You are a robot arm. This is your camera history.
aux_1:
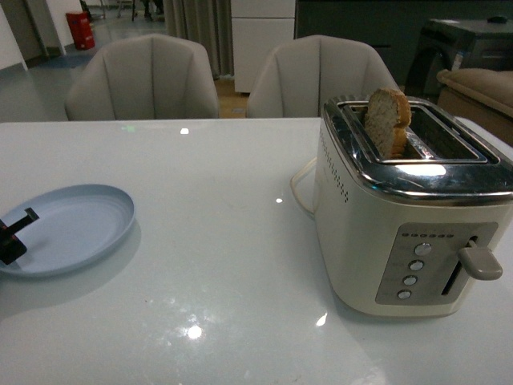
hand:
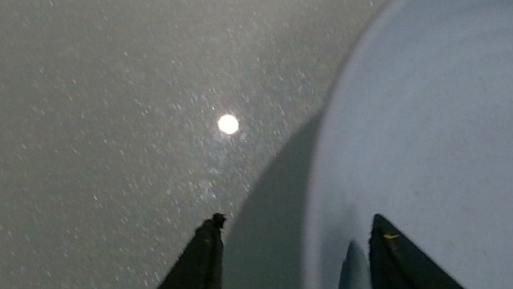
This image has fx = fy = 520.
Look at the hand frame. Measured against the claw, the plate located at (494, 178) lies right.
